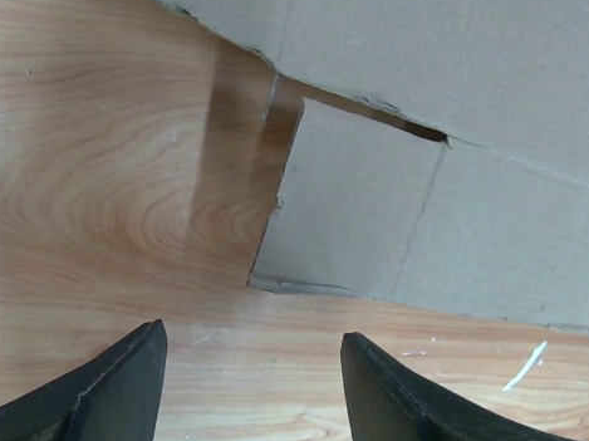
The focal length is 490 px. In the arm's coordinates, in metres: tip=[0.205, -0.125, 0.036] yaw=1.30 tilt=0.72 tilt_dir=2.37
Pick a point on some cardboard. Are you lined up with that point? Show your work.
Cardboard: at (518, 223)
Going straight down, the gripper lands at: (221, 309)
Gap right in the image: about 0.125 m
Gap up in the image: about 0.028 m
Image right, in the arm's axes = (cos(yaw), sin(yaw)) = (cos(1.30), sin(1.30)) = (0.267, 0.964)
Image up, in the arm's axes = (-sin(yaw), cos(yaw)) = (-0.964, 0.267)
Move = gap right * image right + gap up * image up = 0.125 * (0.267, 0.964) + 0.028 * (-0.964, 0.267) = (0.006, 0.128) m
Target = tip + move = (0.205, -0.125) + (0.006, 0.128) = (0.211, 0.003) m
Length of the move = sqrt(0.006^2 + 0.128^2) = 0.128 m
Lined up (within 0.02 m)? 0.128 >= 0.02, so no
